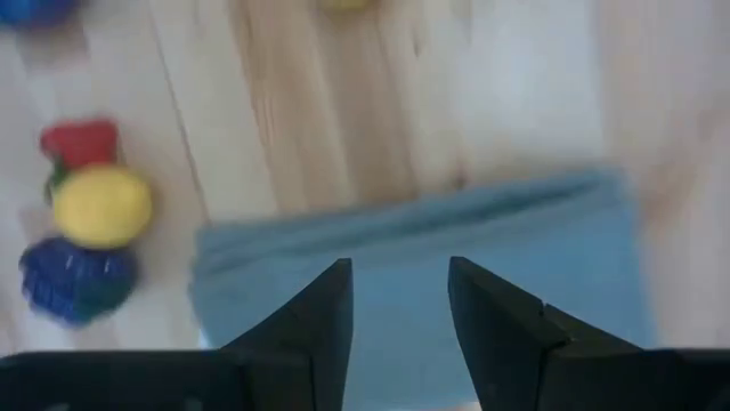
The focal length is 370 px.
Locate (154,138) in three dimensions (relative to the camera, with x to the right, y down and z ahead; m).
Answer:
(-0.126, -0.041, 0.218)

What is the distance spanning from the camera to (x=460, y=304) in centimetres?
9.4

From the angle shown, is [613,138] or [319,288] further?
[613,138]

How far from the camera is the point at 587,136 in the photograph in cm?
18.4

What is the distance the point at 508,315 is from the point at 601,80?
0.163m

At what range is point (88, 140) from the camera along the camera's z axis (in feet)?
0.673

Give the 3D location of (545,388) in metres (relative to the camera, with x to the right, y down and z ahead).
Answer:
(0.028, 0.029, 0.058)

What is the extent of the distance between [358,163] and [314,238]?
0.048 meters

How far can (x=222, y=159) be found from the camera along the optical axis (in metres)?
0.214

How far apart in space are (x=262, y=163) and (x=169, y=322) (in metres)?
0.124

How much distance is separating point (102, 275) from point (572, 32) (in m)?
0.275

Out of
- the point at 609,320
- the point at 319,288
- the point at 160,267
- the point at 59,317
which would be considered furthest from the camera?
the point at 160,267

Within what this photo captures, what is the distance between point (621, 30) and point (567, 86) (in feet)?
0.110

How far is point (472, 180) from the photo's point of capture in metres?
0.196

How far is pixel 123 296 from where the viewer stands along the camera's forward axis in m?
0.214

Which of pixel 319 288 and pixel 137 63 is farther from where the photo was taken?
pixel 137 63

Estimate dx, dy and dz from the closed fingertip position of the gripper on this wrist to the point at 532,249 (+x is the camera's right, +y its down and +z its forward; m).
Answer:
(0.067, 0.001, 0.064)

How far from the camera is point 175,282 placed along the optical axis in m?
0.232

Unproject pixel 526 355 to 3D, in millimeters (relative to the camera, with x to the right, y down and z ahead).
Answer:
(27, 26, 63)

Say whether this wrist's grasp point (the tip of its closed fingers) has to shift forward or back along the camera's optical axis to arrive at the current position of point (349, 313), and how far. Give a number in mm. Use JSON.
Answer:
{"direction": "back", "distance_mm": 18}

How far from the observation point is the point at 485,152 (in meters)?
0.193

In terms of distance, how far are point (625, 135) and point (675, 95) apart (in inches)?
1.08

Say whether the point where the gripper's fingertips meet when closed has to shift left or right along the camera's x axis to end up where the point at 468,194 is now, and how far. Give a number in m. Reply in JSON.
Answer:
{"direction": "right", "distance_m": 0.041}

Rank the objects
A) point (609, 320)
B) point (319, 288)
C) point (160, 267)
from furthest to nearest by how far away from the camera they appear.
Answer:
1. point (160, 267)
2. point (609, 320)
3. point (319, 288)

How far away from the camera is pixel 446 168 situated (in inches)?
7.75

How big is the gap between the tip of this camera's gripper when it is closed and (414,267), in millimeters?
82
